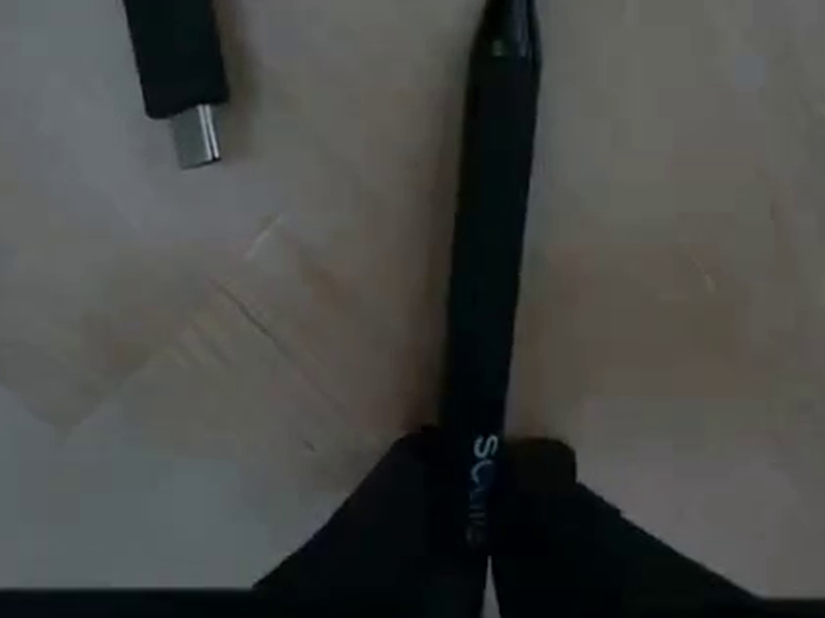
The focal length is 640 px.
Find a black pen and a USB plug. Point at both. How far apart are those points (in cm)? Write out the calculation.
Black pen: pixel (488, 250), depth ~ 8.3 cm
USB plug: pixel (182, 92), depth ~ 7.8 cm
Offset in the image plane ~ 4.3 cm
Depth offset = 8.3 - 7.8 = 0.5 cm
Total distance = sqrt(offset in the image plane**2 + depth offset**2) = sqrt(4.3**2 + 0.5**2) = 4.3 cm
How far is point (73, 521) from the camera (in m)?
0.098
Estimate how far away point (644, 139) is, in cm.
8.3
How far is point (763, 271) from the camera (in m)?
0.089
